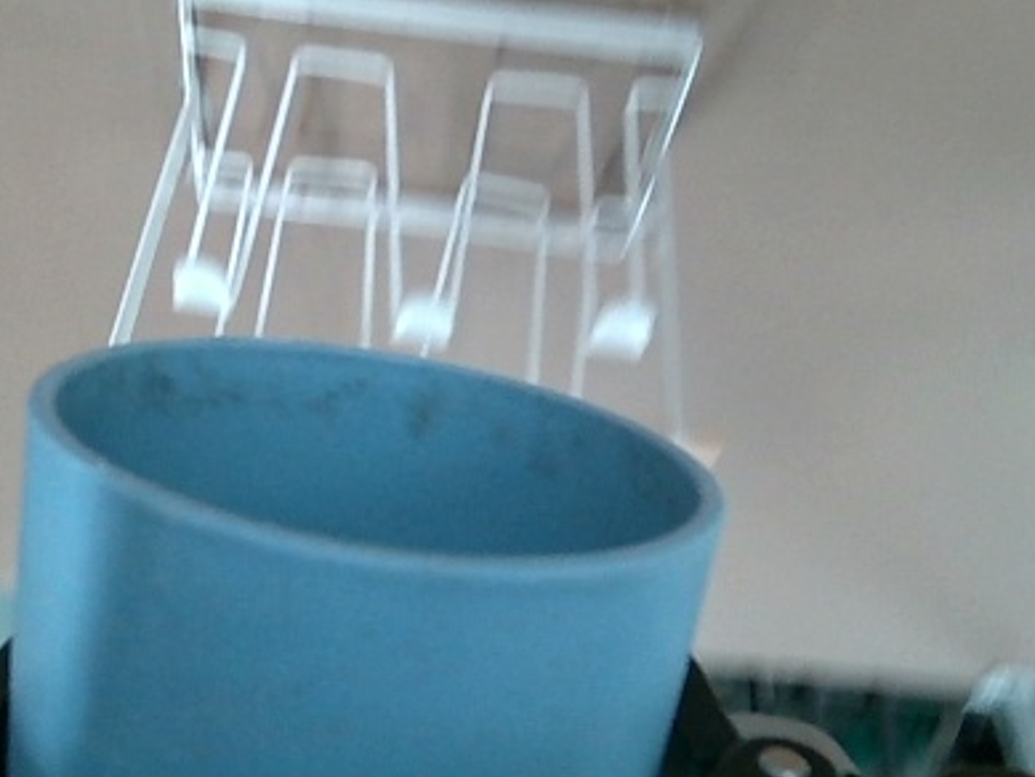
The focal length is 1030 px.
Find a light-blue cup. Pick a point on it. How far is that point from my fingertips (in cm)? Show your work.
Where the fingertips would meet: pixel (350, 670), depth ≈ 16.4 cm
Light-blue cup: pixel (357, 608), depth ≈ 8.6 cm
Forward = object depth − fingertip depth = 8.6 − 16.4 = -7.8 cm
Right of the fingertips ≈ 0.6 cm
Down from the fingertips ≈ -3.5 cm
Straight-line distance = √(forward² + right² + down²) = √((-7.8)² + 0.6² + (-3.5)²) = 8.6 cm
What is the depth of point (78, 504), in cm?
9.4
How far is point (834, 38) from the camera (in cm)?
44.7
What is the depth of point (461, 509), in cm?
15.1
